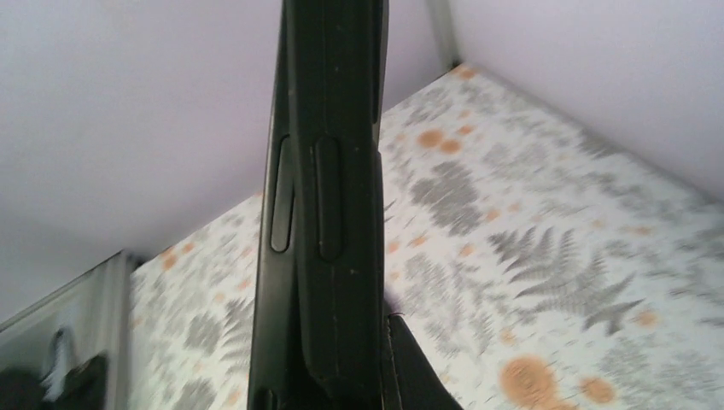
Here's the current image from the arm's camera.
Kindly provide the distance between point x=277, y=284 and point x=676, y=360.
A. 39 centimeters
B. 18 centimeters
A
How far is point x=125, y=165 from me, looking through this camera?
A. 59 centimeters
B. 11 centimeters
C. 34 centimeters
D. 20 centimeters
A
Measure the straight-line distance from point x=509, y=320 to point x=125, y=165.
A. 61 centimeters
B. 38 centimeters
A
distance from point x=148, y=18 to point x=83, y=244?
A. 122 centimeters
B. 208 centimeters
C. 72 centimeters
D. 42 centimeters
D
